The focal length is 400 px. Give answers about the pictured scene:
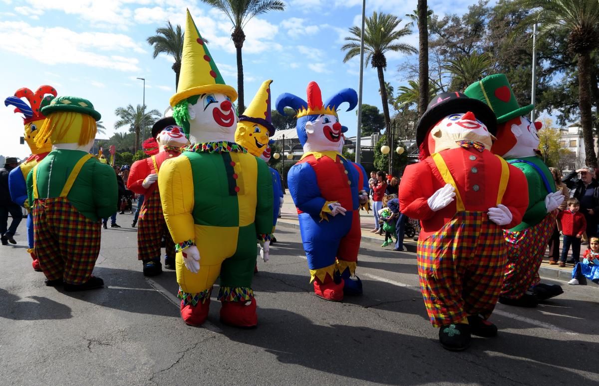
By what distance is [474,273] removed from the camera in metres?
3.16

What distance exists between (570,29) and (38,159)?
15319 mm

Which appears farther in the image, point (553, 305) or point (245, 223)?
point (553, 305)

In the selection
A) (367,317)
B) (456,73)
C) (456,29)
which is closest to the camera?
(367,317)

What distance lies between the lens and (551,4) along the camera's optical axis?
42.6 ft

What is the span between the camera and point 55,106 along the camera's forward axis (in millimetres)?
4621

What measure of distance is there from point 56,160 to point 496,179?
15.1 ft

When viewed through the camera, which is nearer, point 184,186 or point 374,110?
point 184,186

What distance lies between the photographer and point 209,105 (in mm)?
3588

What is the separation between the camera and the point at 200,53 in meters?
3.74

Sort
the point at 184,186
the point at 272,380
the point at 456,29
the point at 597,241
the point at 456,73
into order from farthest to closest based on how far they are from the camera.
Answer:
1. the point at 456,29
2. the point at 456,73
3. the point at 597,241
4. the point at 184,186
5. the point at 272,380

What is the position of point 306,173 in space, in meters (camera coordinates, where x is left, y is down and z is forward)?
(-0.08, -0.22, 4.47)

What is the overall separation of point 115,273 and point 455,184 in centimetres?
485

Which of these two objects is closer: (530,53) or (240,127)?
(240,127)

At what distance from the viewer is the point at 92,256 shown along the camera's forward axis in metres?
4.71

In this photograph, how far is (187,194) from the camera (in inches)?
130

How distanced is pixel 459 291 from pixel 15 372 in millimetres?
3350

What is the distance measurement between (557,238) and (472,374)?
5.18 metres

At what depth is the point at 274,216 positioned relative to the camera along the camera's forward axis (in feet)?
15.4

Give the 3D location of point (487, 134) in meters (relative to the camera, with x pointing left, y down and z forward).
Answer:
(-1.61, -0.50, 3.40)

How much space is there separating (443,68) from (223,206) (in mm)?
23718

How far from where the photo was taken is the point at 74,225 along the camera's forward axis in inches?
179

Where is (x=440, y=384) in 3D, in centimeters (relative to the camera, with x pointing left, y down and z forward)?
(-96, 131, 273)
